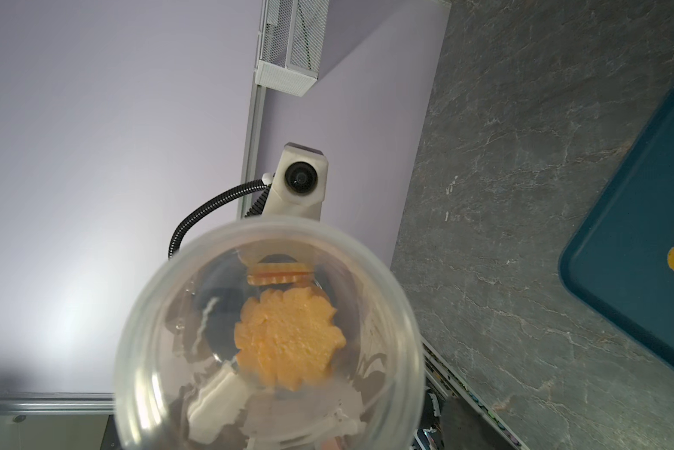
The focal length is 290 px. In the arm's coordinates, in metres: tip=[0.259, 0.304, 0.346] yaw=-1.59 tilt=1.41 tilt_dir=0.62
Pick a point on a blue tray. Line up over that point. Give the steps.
Blue tray: pixel (615, 271)
Going straight down, the gripper lands: right of the image
Gap right in the image ≈ -0.077 m
Gap up in the image ≈ 0.118 m
Image right, in the arm's axes = (cos(yaw), sin(yaw)) = (cos(-1.59), sin(-1.59)) = (-0.019, -1.000)
Image up, in the arm's axes = (-sin(yaw), cos(yaw)) = (1.000, -0.019)
Move = gap right · image right + gap up · image up = -0.077 · (-0.019, -1.000) + 0.118 · (1.000, -0.019) = (0.119, 0.075) m
Target = tip + move = (0.259, 0.304) + (0.119, 0.075) = (0.378, 0.379) m
Length of the move = √(0.119² + 0.075²) = 0.141 m
Already lined up (within 0.02 m)? 0.141 ≥ 0.02, so no
